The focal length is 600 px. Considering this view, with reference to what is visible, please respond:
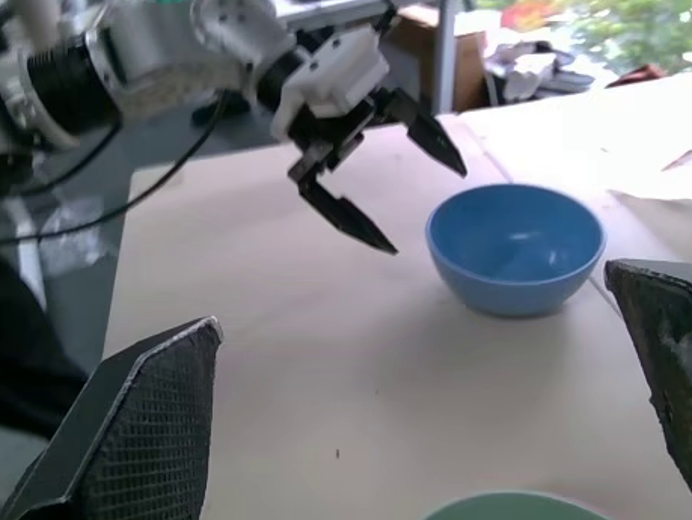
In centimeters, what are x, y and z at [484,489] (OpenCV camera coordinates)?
(7.3, 12.1, 30.7)

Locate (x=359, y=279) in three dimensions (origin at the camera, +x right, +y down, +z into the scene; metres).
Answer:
(0.011, 0.016, 0.471)

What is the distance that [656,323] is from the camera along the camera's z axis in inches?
3.34

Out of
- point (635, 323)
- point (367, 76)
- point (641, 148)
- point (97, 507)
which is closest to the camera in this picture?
point (97, 507)

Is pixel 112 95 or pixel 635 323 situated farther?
pixel 112 95

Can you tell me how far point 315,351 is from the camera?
41.3cm

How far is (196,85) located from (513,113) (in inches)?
16.58

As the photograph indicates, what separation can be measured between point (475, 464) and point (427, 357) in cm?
9.3

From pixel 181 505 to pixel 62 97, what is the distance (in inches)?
14.21

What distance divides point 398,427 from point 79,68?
0.969 ft

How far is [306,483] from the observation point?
0.33 metres

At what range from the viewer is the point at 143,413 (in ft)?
0.24

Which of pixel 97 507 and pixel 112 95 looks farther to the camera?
pixel 112 95

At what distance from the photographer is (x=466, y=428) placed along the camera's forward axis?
1.154 feet

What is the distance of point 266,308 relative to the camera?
448mm

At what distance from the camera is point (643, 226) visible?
0.50 m

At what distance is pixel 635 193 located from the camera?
0.54 m

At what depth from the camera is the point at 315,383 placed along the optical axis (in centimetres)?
39.1

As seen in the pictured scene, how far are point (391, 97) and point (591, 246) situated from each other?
181 mm

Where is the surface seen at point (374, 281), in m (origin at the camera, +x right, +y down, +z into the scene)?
(0.023, 0.017, 0.468)

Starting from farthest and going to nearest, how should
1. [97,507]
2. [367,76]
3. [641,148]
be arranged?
[641,148]
[367,76]
[97,507]

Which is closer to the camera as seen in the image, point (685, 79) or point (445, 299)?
point (445, 299)

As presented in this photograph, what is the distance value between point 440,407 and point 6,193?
1.056 ft
